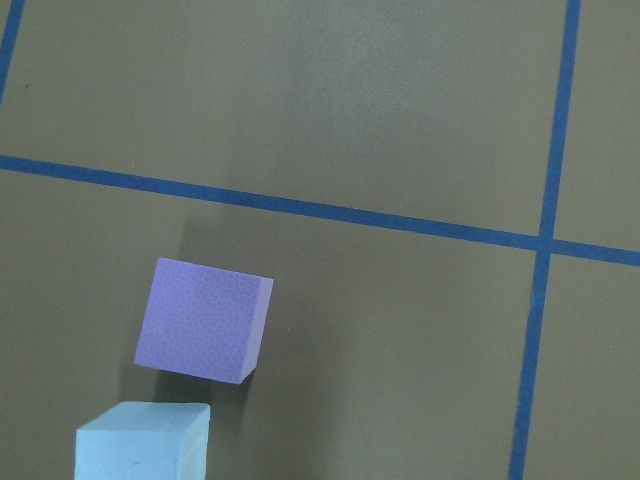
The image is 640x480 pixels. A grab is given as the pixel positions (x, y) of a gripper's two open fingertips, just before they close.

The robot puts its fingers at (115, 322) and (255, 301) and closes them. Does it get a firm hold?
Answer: No

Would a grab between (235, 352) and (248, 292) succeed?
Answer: No

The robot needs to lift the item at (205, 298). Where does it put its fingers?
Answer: [[182, 385], [230, 248]]

